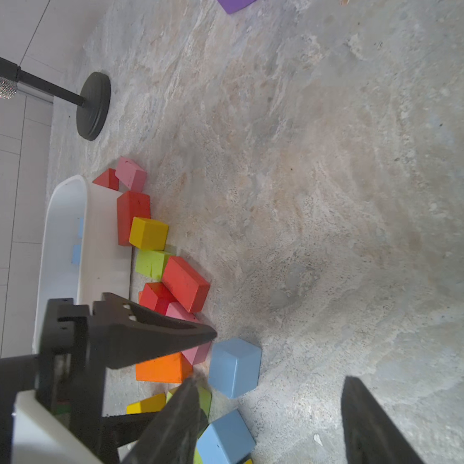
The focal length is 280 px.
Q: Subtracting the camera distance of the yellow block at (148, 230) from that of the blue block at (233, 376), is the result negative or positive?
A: Negative
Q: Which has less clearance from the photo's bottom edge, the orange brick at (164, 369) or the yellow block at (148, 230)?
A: The orange brick
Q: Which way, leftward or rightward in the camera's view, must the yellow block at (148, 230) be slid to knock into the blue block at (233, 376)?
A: Rightward
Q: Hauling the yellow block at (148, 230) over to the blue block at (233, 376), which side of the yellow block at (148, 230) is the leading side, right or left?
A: Right
